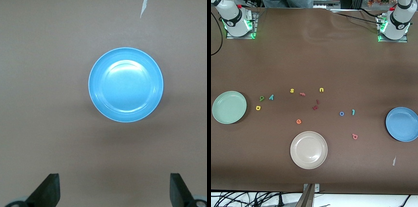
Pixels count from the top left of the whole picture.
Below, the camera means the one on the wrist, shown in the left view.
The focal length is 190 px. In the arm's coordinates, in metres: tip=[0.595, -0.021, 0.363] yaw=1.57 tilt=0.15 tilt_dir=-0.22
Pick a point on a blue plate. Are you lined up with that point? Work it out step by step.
Blue plate: at (125, 84)
Where the gripper would land: (127, 98)
Offset right in the picture ≈ -0.003 m
Offset up in the picture ≈ 0.039 m
Picture right, in the arm's axes = (cos(yaw), sin(yaw)) = (cos(1.57), sin(1.57)) = (0.001, 1.000)
Picture up, in the arm's axes = (-sin(yaw), cos(yaw)) = (-1.000, 0.001)
Move = offset right × picture right + offset up × picture up = -0.003 × (0.001, 1.000) + 0.039 × (-1.000, 0.001) = (-0.039, -0.003) m
Target = tip + move = (0.595, -0.021) + (-0.039, -0.003) = (0.556, -0.024) m
Length of the move = √((-0.039)² + (-0.003)²) = 0.039 m
Lined up (within 0.02 m)? 0.039 ≥ 0.02, so no
